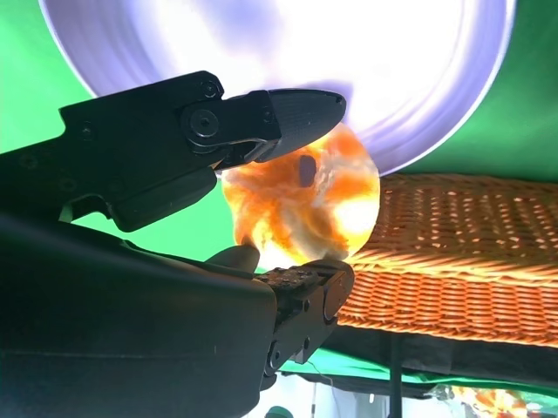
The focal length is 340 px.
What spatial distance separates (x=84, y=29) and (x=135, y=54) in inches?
0.99

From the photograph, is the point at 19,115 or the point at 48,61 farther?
the point at 19,115

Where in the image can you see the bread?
(306, 209)

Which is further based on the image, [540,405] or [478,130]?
[540,405]

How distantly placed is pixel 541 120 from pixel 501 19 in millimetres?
102

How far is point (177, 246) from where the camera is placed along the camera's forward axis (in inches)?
17.28

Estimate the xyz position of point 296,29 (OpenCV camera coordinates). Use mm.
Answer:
(5, -82, 154)

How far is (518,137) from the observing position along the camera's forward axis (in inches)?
8.17

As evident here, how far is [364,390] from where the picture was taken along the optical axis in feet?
3.994

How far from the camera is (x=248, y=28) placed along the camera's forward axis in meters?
0.156

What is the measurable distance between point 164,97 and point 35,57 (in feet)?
0.555

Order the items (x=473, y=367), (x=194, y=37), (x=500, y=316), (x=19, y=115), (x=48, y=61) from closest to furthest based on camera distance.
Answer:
(x=194, y=37)
(x=48, y=61)
(x=19, y=115)
(x=500, y=316)
(x=473, y=367)

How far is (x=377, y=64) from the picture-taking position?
166mm

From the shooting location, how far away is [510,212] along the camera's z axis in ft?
0.726

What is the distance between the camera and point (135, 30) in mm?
162

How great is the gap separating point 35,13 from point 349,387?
4.288 feet

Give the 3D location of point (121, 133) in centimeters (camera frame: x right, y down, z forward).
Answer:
(-3.4, -1.6, 7.0)

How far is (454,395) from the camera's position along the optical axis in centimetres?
82.5
